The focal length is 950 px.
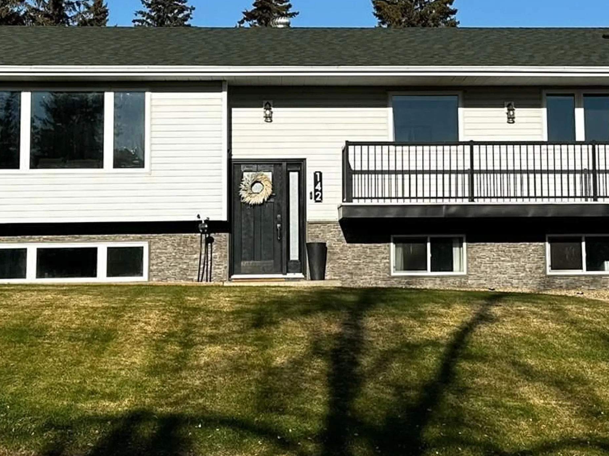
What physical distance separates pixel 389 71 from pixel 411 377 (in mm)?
8437

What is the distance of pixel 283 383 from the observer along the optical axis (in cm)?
1013

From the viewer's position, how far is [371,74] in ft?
58.1

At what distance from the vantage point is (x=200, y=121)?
17702 millimetres

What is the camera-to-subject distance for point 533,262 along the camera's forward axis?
59.7 feet

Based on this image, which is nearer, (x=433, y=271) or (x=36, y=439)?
(x=36, y=439)

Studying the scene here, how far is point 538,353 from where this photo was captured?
1136 cm

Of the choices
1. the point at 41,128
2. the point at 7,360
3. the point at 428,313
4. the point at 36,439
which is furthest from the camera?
the point at 41,128

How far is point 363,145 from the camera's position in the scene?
703 inches

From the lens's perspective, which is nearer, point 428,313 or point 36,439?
point 36,439

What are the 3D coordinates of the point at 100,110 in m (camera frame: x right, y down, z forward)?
(-3.72, -2.17, 17.58)

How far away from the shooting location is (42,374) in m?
10.2

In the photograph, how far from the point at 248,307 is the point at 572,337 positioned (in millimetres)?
4274

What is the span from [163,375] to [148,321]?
185 cm

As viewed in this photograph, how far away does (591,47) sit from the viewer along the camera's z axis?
1926 cm

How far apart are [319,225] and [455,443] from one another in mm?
9920

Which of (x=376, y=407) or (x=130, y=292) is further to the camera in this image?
(x=130, y=292)

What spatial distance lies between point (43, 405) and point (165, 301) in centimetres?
388

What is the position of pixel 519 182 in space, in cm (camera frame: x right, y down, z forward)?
(405, -86, 1764)

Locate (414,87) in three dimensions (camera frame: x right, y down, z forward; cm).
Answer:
(219, -281, 1871)

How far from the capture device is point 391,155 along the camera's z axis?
17908mm

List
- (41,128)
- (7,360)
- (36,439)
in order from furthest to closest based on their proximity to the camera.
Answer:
(41,128), (7,360), (36,439)

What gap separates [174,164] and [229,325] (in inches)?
246
